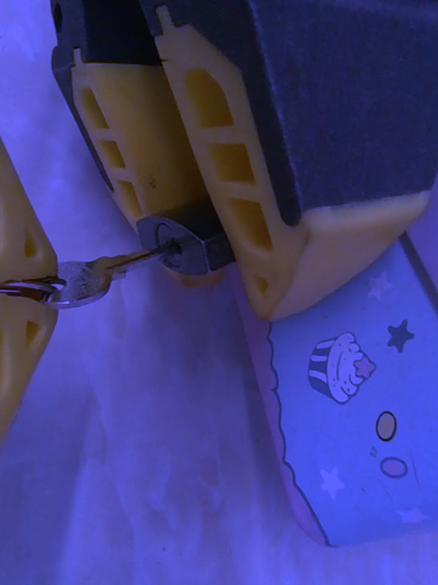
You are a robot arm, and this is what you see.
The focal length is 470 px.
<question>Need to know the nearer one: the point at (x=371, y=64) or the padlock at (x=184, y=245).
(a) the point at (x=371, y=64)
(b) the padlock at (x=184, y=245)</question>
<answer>a</answer>
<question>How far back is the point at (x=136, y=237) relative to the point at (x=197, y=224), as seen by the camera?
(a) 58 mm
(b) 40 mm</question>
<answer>a</answer>
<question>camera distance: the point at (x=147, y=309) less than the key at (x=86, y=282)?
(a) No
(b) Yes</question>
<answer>a</answer>
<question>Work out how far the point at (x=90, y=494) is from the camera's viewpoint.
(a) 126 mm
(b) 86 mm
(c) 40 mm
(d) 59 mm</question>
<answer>a</answer>
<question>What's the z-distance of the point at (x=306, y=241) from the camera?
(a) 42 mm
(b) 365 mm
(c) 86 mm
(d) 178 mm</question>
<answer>c</answer>
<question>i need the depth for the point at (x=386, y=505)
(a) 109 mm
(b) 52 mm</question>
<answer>a</answer>
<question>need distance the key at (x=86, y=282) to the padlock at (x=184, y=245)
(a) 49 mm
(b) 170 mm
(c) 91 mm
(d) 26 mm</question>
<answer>d</answer>
